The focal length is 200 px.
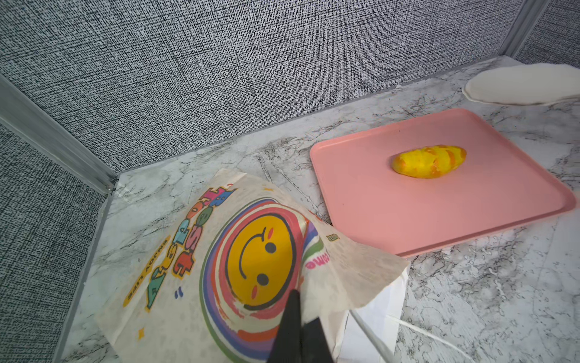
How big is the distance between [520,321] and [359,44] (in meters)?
0.554

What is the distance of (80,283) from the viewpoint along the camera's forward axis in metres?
0.392

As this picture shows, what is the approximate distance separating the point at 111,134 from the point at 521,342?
2.549 feet

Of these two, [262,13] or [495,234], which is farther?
[262,13]

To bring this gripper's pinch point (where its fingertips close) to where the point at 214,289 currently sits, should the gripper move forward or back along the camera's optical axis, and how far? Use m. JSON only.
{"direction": "forward", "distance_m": 0.037}

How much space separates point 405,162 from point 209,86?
0.441 metres

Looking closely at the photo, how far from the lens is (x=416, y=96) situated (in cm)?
53.6

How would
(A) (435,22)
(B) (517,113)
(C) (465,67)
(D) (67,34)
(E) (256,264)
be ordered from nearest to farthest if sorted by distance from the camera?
(E) (256,264) → (D) (67,34) → (B) (517,113) → (A) (435,22) → (C) (465,67)

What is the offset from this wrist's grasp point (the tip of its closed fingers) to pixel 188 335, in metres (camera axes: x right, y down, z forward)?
(-0.068, 0.037, 0.033)

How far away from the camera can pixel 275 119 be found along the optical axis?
1.832 feet

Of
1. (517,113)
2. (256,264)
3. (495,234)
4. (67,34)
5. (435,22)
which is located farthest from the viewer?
(435,22)

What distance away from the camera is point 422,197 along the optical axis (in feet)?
1.181

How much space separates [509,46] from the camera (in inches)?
23.73

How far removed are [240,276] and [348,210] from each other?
0.263 metres

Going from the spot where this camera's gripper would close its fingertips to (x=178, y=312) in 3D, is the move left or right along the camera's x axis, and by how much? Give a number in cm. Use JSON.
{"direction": "left", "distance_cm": 8.3}

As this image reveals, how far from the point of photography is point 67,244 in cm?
39.8

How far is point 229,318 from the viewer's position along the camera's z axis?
116mm

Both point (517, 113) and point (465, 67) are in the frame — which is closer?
point (517, 113)

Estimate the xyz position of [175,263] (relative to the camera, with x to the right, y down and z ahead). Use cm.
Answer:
(-10.4, 6.2, 17.3)

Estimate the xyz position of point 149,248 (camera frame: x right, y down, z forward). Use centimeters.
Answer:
(-26.4, 10.4, 36.1)

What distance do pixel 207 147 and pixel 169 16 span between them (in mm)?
241

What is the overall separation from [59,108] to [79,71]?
0.091m

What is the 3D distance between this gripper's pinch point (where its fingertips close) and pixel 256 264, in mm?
41

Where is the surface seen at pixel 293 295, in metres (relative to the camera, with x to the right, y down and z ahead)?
(-0.002, 0.044, 0.088)

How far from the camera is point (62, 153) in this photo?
1.400ft

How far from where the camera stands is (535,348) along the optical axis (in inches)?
9.20

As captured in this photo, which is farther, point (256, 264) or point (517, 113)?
point (517, 113)
